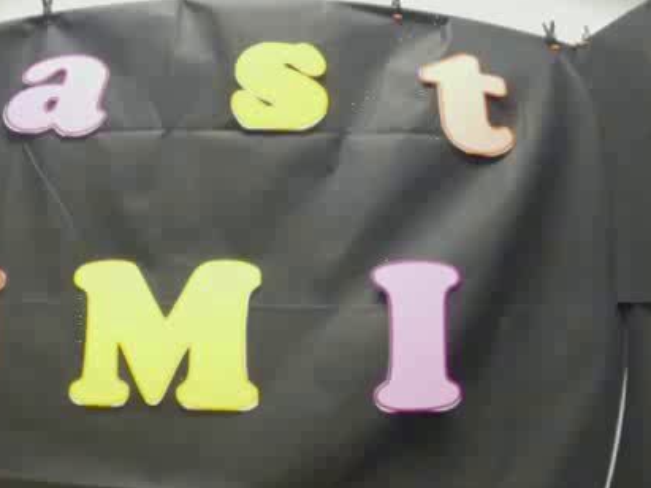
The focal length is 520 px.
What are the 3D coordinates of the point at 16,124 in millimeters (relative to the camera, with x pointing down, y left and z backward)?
(-342, 640, -945)

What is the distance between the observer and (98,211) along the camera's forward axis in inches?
36.61

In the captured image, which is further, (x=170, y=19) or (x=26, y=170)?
(x=170, y=19)

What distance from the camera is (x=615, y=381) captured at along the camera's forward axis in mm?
906

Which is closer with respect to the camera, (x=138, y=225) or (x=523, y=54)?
(x=138, y=225)

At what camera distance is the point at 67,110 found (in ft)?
3.185

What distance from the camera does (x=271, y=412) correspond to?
84.8 cm

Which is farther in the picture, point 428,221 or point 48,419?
point 428,221

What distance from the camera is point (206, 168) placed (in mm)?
978

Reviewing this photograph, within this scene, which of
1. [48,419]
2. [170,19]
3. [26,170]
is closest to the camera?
[48,419]

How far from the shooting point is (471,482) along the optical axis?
2.746ft

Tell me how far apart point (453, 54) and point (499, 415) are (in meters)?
0.915

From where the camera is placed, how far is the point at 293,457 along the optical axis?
821 mm

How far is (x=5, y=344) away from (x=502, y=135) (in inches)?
45.12

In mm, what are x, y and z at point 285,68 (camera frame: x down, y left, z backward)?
(-443, 65, -1061)

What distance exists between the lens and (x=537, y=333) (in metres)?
0.934

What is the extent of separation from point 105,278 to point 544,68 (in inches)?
46.63

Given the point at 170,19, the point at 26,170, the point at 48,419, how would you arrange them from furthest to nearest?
the point at 170,19 > the point at 26,170 > the point at 48,419

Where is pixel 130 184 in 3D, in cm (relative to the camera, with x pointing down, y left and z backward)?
(-14.7, 37.3, -95.1)

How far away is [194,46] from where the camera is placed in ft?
3.443

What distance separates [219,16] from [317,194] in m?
0.559

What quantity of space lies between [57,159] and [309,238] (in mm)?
548

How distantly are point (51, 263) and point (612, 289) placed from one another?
1148mm
